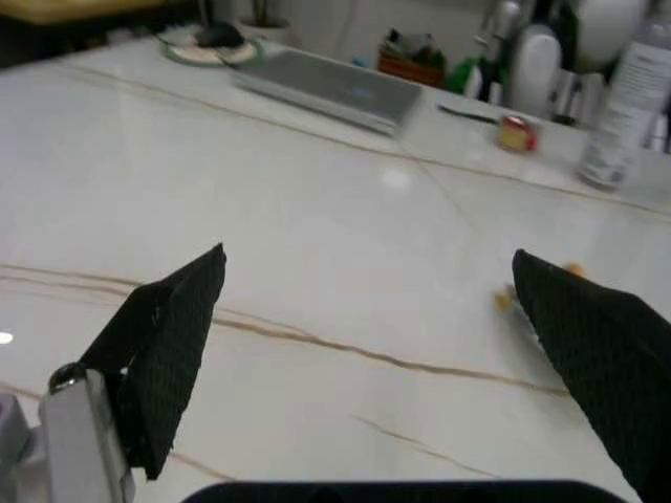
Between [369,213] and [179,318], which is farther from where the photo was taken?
[369,213]

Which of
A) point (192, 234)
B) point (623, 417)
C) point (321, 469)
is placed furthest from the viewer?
point (192, 234)

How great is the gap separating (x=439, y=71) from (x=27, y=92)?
1.831m

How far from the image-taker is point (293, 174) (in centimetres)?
43.6

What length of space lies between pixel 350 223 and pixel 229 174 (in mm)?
165

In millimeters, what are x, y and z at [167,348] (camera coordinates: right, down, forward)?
(-39, 17, 81)

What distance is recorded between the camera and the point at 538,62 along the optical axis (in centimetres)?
67.3

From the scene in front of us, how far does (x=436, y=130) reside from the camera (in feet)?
1.852

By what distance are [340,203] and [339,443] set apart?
227 millimetres

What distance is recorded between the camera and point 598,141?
456mm

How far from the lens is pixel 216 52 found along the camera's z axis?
0.719m

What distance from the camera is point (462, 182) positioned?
17.89 inches

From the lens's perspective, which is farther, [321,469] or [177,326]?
[321,469]

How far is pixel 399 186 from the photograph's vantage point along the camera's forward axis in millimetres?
436

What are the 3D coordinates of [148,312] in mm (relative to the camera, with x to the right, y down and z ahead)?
(-44, 11, 82)

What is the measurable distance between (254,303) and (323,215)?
0.411ft

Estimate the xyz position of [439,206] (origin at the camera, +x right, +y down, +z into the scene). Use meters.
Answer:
(0.131, -0.042, 0.410)

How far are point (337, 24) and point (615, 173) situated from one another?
7.108 ft

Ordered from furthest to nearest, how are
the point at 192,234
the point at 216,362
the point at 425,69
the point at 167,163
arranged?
the point at 425,69
the point at 167,163
the point at 192,234
the point at 216,362

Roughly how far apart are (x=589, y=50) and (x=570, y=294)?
2.596ft

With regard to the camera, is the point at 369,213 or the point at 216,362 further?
the point at 369,213

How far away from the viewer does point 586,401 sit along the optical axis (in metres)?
0.088

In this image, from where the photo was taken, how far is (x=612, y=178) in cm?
44.4
